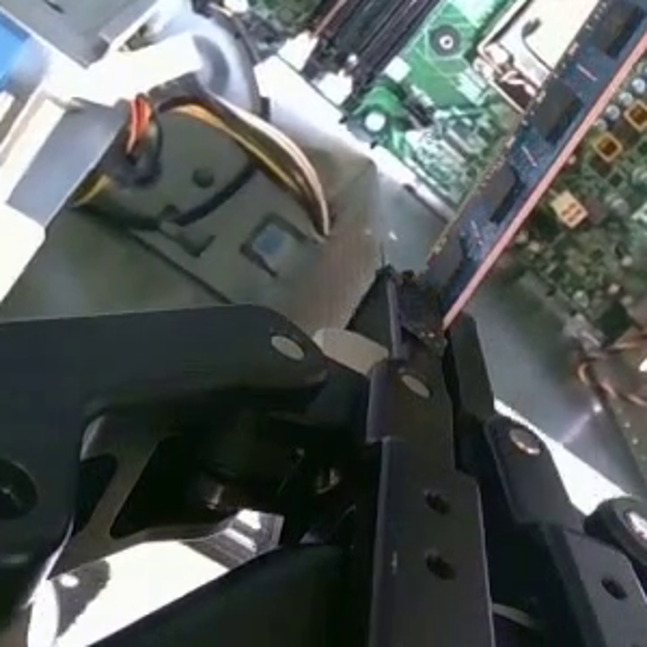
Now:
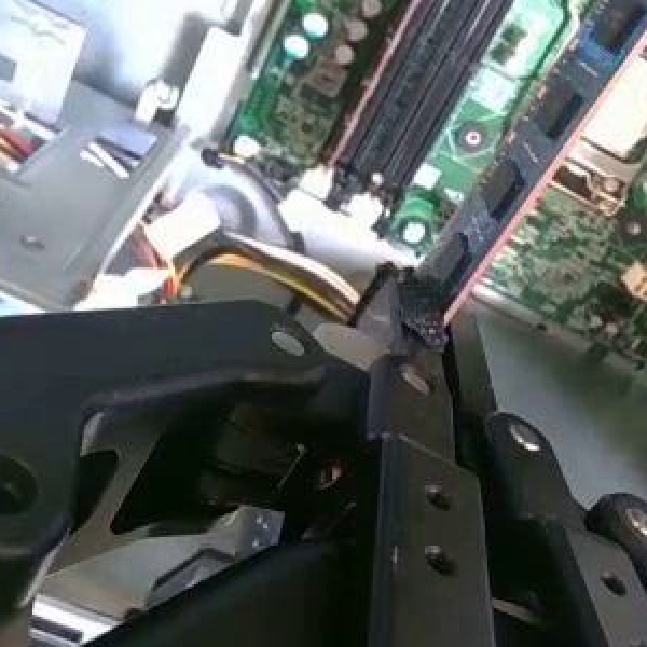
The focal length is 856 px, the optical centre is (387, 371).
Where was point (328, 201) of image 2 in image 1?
[304, 72]
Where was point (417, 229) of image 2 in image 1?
[378, 119]
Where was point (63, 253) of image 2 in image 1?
[80, 21]
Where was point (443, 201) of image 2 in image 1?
[407, 96]
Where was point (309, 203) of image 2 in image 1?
[284, 72]
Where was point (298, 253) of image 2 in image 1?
[264, 119]
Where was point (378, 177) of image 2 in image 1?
[354, 58]
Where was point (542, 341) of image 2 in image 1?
hidden
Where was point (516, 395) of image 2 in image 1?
hidden
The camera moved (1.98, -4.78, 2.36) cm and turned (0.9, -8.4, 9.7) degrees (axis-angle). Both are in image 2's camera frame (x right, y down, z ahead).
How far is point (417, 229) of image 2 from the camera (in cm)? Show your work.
Match in image 1: (378, 119)
Lens distortion: small
With the camera's turn undone = (378, 119) rotated by (-0.9, 8.4, -9.7) degrees = (462, 127)
Disparity in y = 127 - 229 = -102 px
Pixels from centre = 127 - 371 = -244 px
Depth = (focal length · move down - pixels from centre · move ahead) / disparity = (856 · (-4.78) - (-244) · 2.36) / (-102) = (-4091.68 - (-575.84)) / (-102) = -3515.84 / (-102) = 34.5 cm
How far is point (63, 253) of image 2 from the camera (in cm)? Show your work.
Match in image 1: (80, 21)
Lens distortion: small
With the camera's turn undone = (80, 21) rotated by (-0.9, 8.4, -9.7) degrees = (166, 95)
Disparity in y = 95 - 253 = -158 px
Pixels from centre = 95 - 371 = -276 px
Depth = (focal length · move down - pixels from centre · move ahead) / disparity = (856 · (-4.78) - (-276) · 2.36) / (-158) = (-4091.68 - (-651.36)) / (-158) = -3440.32 / (-158) = 21.8 cm
